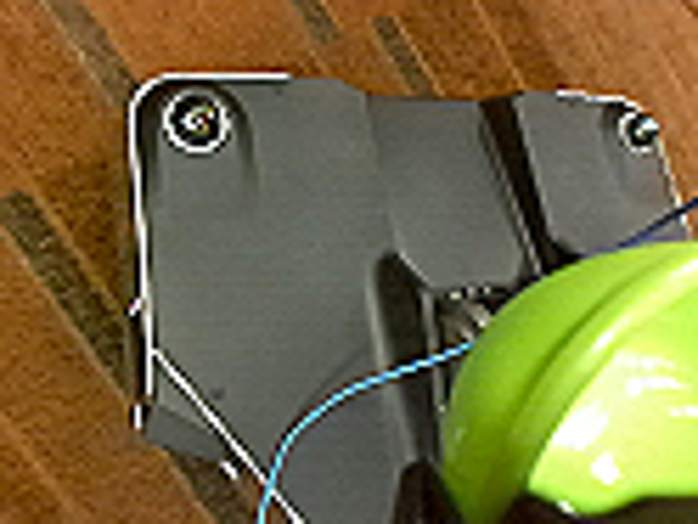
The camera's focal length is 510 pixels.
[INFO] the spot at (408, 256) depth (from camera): 51.6 cm
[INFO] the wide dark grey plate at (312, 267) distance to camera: 45.1 cm
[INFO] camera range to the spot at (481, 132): 61.1 cm
